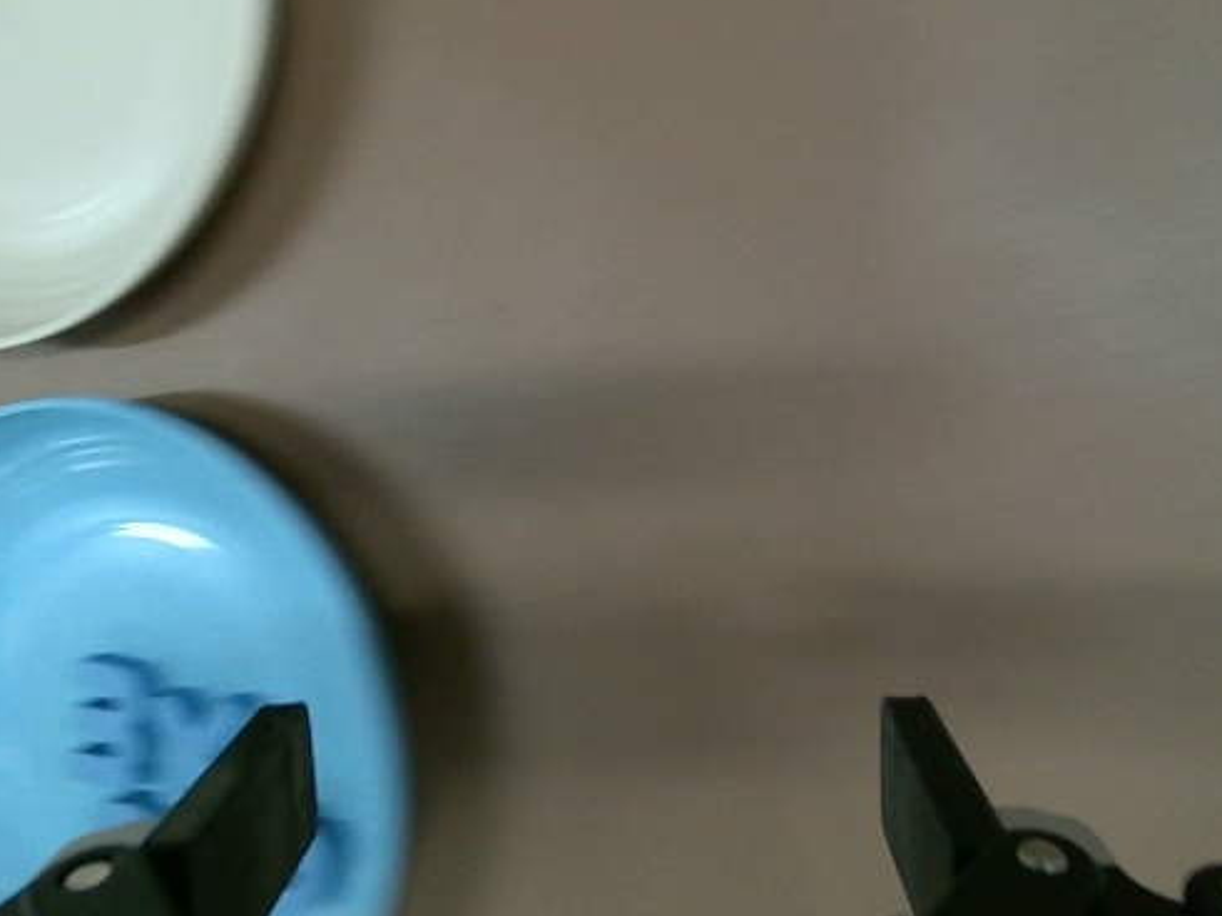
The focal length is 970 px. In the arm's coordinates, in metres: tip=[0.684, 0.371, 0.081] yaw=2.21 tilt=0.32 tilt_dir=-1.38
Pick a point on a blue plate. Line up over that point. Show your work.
Blue plate: at (90, 583)
Where the gripper would land: (711, 603)
Offset right in the image: about -0.190 m
Offset up in the image: about -0.004 m
Image right, in the arm's axes = (cos(yaw), sin(yaw)) = (cos(2.21), sin(2.21)) = (-0.597, 0.803)
Image up, in the arm's axes = (-sin(yaw), cos(yaw)) = (-0.803, -0.597)
Move = offset right * image right + offset up * image up = -0.190 * (-0.597, 0.803) + (-0.004) * (-0.803, -0.597) = (0.117, -0.150) m
New position = tip + move = (0.684, 0.371) + (0.117, -0.150) = (0.801, 0.221) m
Distance to move = sqrt(0.117^2 + (-0.150)^2) = 0.190 m
Already lined up (within 0.02 m)? 0.190 >= 0.02, so no
